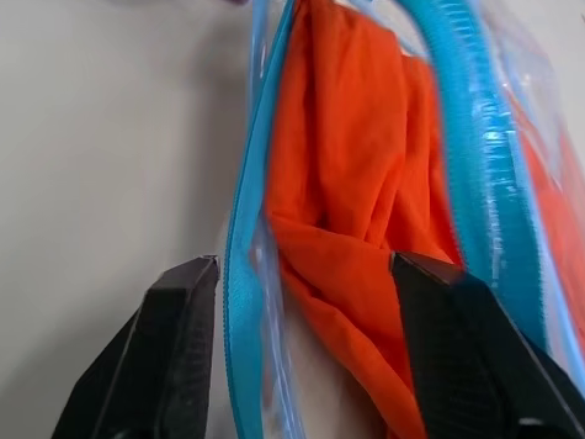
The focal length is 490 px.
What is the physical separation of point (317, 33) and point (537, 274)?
0.341 feet

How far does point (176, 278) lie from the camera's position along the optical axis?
9.4 centimetres

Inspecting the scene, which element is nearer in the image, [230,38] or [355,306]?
[355,306]

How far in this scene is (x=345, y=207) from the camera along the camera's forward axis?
0.146 metres

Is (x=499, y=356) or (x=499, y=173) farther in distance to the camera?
(x=499, y=173)

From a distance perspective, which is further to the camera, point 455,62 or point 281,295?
point 281,295

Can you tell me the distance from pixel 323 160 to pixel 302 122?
1.5cm

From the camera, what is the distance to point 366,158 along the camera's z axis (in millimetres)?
149

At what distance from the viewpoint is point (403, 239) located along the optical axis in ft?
0.524

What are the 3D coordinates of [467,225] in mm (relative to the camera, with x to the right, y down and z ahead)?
(36, 1, 100)

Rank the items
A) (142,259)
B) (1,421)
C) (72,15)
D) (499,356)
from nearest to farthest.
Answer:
(499,356), (1,421), (142,259), (72,15)

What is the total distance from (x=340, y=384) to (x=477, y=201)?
6.6cm

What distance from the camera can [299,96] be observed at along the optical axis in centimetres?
15.2

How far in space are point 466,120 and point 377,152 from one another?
4.5cm

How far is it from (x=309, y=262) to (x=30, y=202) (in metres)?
0.075

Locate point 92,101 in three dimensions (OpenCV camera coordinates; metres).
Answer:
(-0.061, -0.036, 0.146)

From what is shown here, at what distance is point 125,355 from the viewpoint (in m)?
0.068

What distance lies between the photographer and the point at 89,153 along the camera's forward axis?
136mm

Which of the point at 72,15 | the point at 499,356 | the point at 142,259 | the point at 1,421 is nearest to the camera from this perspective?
the point at 499,356

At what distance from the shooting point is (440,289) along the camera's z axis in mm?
82

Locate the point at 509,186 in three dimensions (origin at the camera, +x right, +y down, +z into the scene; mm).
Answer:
(44, -7, 99)

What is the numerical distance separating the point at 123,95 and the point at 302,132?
0.190 feet

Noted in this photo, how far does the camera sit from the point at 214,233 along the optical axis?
0.455 feet
